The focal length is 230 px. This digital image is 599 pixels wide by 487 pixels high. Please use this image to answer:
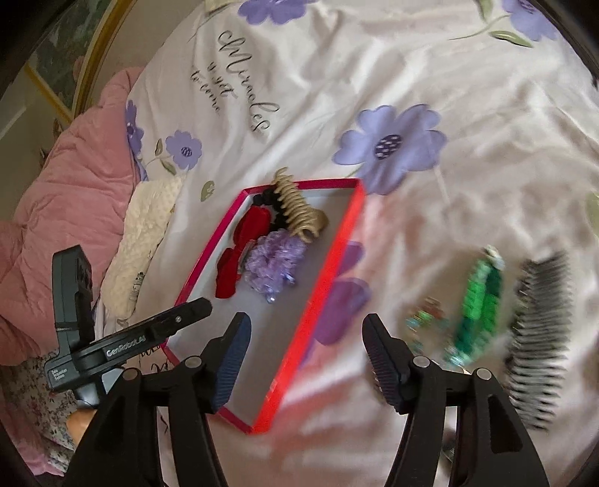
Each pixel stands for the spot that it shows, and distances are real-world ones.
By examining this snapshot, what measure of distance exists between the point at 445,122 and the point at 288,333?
314 mm

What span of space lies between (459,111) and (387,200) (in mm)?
172

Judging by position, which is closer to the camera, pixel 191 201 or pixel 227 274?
pixel 227 274

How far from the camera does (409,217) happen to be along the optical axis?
21.6cm

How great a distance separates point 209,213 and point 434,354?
44.8 cm

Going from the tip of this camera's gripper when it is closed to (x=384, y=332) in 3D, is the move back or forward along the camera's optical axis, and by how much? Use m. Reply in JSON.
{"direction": "back", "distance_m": 0.036}

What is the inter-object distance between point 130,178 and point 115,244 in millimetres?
233

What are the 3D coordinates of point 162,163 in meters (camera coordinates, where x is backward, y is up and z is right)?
(-0.609, 0.307, -0.462)

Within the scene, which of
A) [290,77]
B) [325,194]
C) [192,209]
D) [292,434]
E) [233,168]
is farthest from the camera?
[192,209]

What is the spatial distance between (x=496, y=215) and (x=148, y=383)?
26.3cm

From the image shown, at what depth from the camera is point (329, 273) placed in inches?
8.48

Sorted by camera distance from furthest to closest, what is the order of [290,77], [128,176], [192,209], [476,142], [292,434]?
[128,176] > [192,209] > [290,77] > [476,142] > [292,434]

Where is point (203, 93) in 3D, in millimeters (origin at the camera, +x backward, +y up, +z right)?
(-394, 375, -228)

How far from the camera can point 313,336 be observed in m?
0.21

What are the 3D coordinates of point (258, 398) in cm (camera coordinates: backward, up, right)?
(-19.0, -13.6, -4.4)

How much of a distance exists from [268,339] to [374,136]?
0.30 metres

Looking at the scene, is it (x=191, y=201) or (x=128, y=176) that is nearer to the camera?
(x=191, y=201)

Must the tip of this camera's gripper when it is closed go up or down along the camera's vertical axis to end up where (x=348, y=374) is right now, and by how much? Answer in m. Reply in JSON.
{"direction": "down", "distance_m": 0.058}

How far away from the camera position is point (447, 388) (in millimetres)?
61

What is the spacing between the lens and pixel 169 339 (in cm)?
28.9

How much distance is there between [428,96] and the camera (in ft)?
0.79

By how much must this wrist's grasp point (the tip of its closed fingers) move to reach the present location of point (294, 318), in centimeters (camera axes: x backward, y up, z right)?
(-9.4, -2.4, -1.0)

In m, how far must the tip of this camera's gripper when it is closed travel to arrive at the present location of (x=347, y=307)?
0.08

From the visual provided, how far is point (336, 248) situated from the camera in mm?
219

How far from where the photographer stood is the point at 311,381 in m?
0.18

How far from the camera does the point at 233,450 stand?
154 mm

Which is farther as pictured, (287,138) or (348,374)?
(287,138)
